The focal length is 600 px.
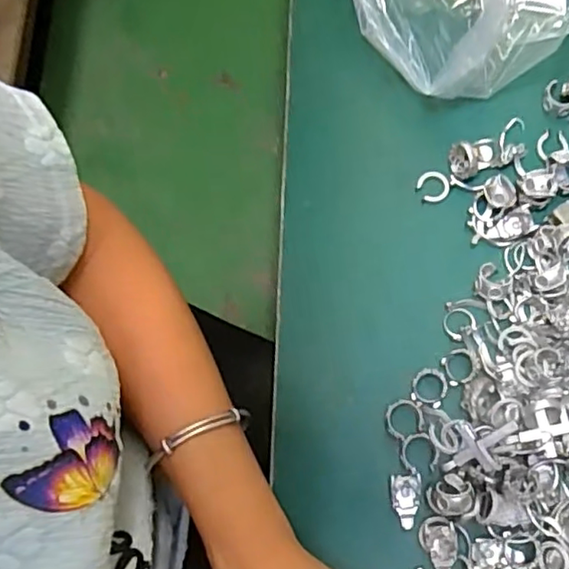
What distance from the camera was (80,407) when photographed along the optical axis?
0.806 feet

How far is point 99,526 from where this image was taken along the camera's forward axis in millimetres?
237

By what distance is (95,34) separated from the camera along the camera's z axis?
4.530ft

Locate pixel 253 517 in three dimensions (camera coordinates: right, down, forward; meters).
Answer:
(-0.014, 0.124, 0.315)

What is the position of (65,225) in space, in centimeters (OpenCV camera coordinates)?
(-10.2, -2.6, 32.4)

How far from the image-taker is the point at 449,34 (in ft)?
1.394

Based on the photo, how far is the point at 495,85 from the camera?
400 millimetres

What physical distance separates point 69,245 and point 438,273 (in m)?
0.211

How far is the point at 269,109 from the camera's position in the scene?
3.882 feet

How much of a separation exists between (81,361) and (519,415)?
233 millimetres

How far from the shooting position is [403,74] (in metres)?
0.417

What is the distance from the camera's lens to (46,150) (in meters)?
0.326

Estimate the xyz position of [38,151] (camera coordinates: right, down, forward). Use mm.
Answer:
(-112, -61, 323)

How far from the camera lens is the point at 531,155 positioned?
1.288 ft

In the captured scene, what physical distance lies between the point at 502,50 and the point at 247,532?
34.6cm
